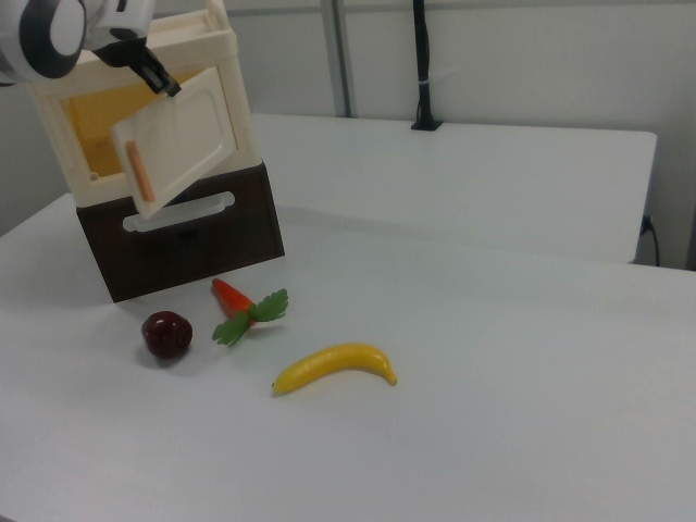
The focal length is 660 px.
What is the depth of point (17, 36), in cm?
71.0
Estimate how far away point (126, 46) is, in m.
0.882
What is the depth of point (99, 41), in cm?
84.6
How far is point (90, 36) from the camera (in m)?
0.833
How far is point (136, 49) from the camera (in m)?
0.896
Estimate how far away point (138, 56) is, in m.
0.905
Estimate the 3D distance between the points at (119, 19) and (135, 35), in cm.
2.6
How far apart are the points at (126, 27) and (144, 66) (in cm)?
10.8
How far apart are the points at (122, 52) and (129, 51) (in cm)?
1.1
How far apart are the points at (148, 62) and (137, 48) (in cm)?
2.9
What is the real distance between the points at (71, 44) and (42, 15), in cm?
4.3
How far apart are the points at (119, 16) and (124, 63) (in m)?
0.092
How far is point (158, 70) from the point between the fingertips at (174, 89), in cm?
7.0
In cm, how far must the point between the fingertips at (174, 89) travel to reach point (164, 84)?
10.5
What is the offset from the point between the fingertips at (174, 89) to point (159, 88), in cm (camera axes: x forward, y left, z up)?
-10.3, -0.5, -2.5
